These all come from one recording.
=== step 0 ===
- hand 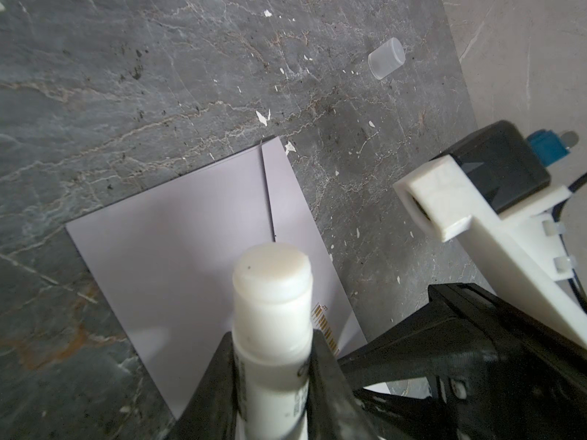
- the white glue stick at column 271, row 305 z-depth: 6.3 centimetres
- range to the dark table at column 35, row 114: 7.8 centimetres
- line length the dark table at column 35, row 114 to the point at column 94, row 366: 8.6 centimetres
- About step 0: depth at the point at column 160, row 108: 10.7 centimetres
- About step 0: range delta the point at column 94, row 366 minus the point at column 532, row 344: -3.0 centimetres
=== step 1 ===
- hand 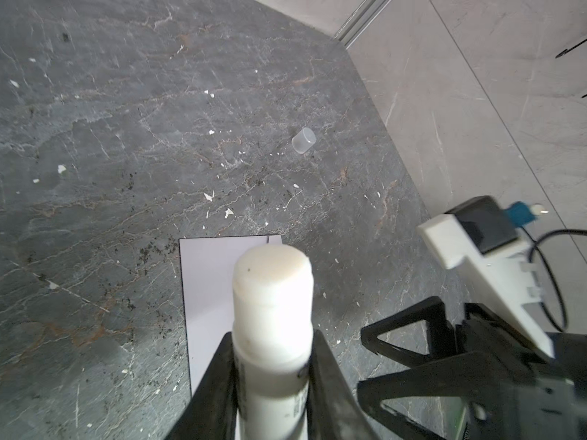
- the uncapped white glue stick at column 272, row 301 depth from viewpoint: 6.2 centimetres
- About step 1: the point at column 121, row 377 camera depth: 15.3 centimetres
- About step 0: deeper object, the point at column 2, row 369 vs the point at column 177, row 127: the point at column 177, row 127
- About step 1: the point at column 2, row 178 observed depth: 14.2 centimetres
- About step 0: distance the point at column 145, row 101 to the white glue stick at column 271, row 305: 10.1 centimetres
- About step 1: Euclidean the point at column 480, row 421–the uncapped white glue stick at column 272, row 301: 15.1 centimetres
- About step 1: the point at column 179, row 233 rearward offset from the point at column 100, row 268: 4.3 centimetres
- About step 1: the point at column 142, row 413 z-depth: 15.6 centimetres
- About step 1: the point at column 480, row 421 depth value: 14.1 centimetres
